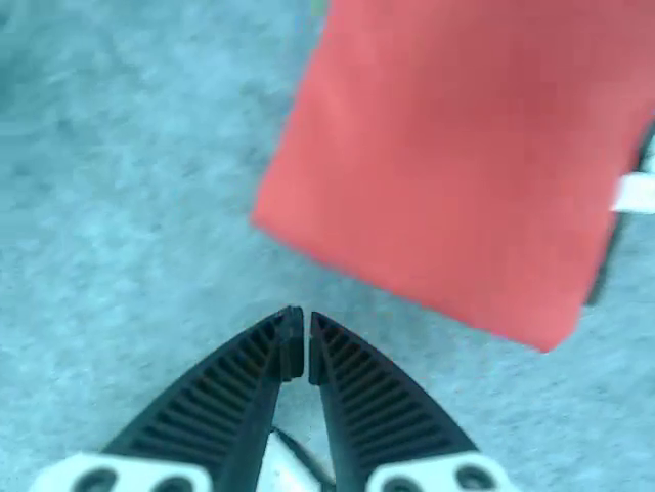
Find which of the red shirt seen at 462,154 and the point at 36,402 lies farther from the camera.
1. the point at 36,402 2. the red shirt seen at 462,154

1

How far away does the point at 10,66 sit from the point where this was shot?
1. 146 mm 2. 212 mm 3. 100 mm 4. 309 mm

2

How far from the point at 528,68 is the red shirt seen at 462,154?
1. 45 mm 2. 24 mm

1

